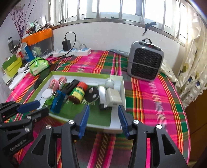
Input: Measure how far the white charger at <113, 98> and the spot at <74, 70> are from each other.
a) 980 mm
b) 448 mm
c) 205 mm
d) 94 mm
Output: c
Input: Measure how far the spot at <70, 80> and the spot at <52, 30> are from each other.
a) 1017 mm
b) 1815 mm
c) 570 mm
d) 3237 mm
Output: c
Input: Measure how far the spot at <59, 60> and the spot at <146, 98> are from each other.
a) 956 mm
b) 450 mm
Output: b
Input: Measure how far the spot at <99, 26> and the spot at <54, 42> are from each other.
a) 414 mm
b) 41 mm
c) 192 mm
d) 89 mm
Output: a
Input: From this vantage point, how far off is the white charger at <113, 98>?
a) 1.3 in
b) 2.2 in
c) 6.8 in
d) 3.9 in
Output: c
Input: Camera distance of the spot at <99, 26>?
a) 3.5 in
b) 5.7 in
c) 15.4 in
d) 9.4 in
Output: c
